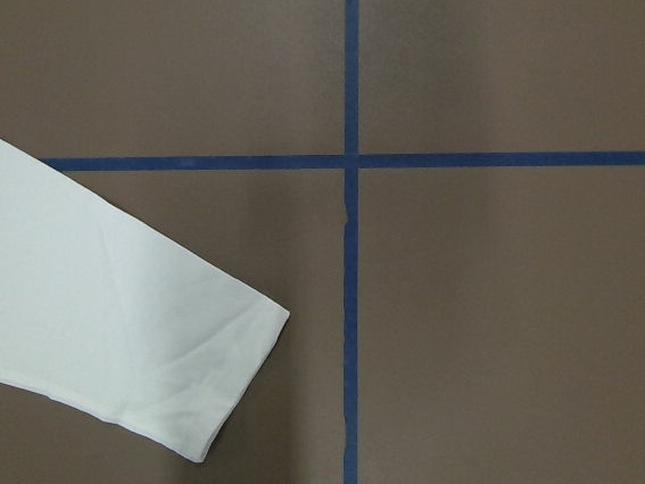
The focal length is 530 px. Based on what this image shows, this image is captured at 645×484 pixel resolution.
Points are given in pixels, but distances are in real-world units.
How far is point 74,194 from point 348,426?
0.861 ft

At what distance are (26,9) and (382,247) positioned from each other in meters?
0.329

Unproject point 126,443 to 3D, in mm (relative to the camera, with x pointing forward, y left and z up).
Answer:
(376, 141, -145)

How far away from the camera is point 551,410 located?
36.1cm

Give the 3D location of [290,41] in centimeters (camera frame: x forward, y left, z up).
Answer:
(39.1, 2.4, 14.8)

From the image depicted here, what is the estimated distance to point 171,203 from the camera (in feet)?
1.271

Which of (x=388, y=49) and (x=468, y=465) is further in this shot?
(x=388, y=49)

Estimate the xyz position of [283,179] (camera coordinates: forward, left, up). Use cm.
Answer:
(38.3, 2.8, 4.6)

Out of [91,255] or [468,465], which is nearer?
[468,465]

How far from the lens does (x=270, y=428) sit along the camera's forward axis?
371 millimetres

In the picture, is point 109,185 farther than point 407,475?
Yes

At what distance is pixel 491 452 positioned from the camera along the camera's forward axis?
36.1 centimetres

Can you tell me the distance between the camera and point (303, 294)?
37.7 cm

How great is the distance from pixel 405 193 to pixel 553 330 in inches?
5.51

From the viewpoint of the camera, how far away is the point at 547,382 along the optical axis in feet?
1.189

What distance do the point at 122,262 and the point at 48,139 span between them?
111 millimetres

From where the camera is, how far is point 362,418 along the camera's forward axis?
368 millimetres

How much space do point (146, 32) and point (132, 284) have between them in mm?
190

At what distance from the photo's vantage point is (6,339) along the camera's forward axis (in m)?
0.386

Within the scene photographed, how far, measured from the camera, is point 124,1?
0.401m

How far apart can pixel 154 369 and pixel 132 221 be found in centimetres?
10.9
